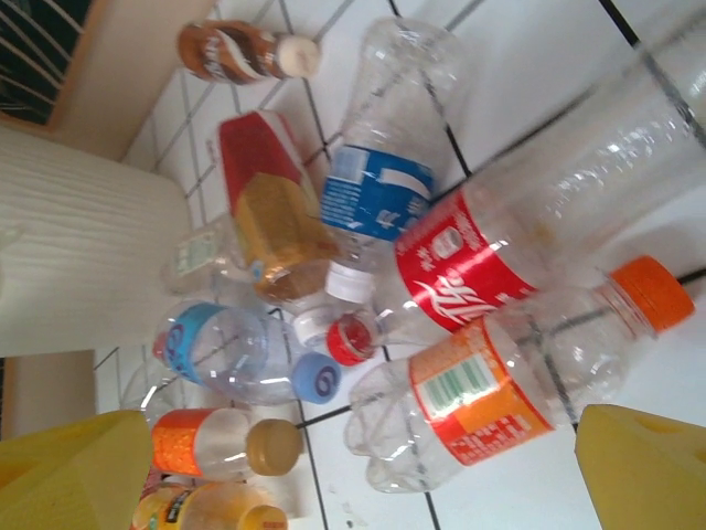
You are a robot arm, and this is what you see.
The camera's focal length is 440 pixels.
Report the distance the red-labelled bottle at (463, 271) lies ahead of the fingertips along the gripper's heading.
~10.3 centimetres

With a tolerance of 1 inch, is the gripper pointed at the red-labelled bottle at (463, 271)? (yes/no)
No

